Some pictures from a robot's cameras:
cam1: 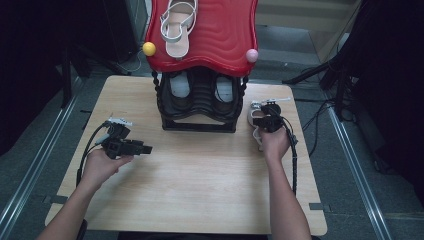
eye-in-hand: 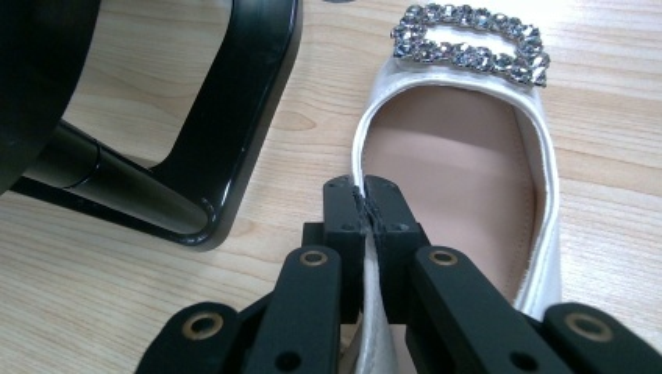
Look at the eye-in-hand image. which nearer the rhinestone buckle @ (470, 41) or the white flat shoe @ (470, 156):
the rhinestone buckle
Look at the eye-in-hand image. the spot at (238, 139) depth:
16.4 centimeters
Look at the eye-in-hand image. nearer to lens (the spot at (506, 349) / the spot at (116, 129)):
the spot at (506, 349)
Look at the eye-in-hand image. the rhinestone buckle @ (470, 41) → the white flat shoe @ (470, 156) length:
4.7 centimeters
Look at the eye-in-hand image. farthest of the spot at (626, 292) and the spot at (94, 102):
the spot at (94, 102)
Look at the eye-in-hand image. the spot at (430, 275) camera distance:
6.7 centimeters
